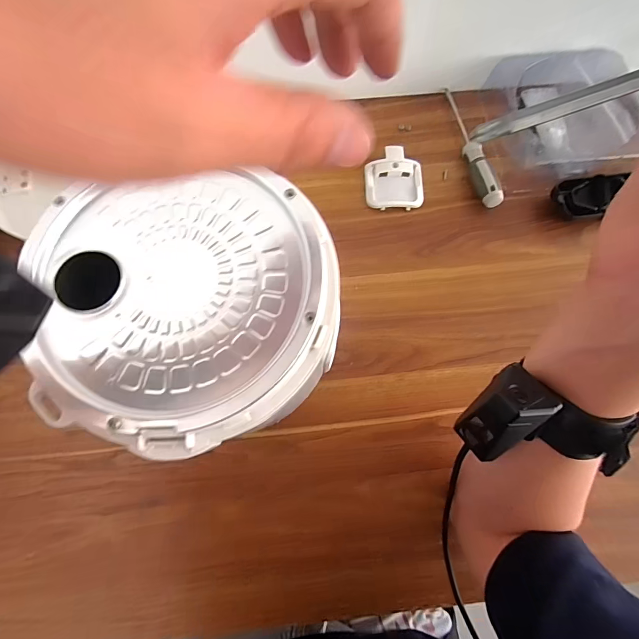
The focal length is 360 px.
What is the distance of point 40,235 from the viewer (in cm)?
22.6

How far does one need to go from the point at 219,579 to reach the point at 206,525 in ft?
0.17

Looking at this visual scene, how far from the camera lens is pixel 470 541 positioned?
0.980 ft

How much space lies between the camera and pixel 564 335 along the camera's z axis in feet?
0.66

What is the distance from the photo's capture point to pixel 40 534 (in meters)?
0.36

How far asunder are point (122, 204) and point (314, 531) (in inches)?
13.30

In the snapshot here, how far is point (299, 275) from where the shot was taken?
22.3 cm

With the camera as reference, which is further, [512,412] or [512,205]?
[512,205]

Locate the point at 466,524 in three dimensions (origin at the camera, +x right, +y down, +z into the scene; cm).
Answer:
(12.3, 17.2, 30.1)

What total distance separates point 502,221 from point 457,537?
36.2cm

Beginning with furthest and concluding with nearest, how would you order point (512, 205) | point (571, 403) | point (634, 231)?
point (512, 205) → point (571, 403) → point (634, 231)

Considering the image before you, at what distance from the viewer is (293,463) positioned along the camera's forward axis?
1.221 feet

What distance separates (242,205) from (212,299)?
0.218 feet

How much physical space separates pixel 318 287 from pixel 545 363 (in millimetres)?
142

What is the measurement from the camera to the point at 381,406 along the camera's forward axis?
0.39m

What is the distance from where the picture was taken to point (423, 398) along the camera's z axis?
0.39 meters

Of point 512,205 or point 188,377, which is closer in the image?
point 188,377

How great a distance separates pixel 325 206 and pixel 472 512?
35.9 centimetres

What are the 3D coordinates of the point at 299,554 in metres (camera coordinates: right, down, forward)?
(-0.019, 0.232, 0.354)

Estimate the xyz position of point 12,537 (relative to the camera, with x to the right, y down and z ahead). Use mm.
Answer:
(-301, 214, 353)

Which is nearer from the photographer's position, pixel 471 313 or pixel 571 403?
pixel 571 403

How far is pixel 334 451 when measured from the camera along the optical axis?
0.38 m

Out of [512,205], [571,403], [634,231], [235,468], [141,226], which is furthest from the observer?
[512,205]
